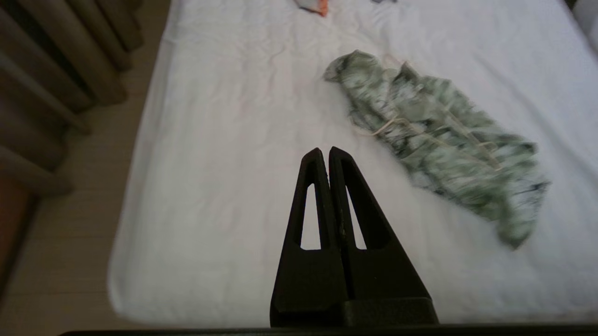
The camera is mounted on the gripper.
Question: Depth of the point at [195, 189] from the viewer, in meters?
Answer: 0.618 m.

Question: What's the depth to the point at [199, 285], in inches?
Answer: 21.4 in.

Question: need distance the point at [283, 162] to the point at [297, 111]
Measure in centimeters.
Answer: 13.8 cm.

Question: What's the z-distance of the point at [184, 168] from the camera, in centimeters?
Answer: 63.7 cm.

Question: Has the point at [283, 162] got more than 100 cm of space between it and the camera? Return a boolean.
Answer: False

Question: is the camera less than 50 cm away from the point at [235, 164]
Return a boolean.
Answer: False

